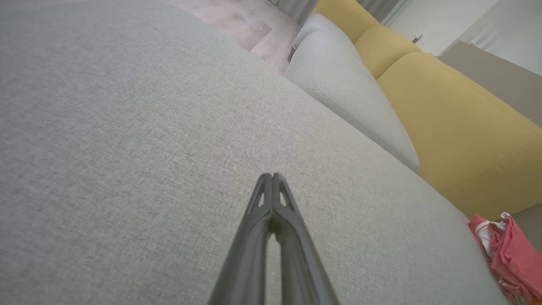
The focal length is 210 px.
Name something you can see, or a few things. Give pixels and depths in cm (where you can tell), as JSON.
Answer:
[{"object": "yellow backrest", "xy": [457, 135], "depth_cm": 77.0}, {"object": "smaller grey cushion", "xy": [338, 80], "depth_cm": 72.9}, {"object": "red garment", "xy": [507, 254]}, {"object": "wide grey cushion", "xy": [127, 148], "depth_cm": 15.4}]

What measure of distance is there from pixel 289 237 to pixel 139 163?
0.442ft

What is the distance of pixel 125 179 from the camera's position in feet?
0.47

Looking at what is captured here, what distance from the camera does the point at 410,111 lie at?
1.06 meters

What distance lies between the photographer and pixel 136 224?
0.13 metres

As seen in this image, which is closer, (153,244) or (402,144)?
(153,244)

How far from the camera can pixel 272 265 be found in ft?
0.53

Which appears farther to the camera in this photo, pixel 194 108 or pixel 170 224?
pixel 194 108

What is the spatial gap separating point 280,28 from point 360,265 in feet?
8.93

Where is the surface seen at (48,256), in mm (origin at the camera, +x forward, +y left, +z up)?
(104, 120, -51)

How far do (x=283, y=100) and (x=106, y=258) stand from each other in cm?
28.4

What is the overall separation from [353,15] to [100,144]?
9.757ft

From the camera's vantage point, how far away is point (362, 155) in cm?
36.2

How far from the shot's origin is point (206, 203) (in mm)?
162

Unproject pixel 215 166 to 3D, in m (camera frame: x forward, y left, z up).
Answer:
(0.184, 0.049, -0.004)

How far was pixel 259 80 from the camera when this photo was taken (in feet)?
1.08

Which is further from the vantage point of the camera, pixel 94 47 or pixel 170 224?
pixel 94 47

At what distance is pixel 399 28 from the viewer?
2.40 meters
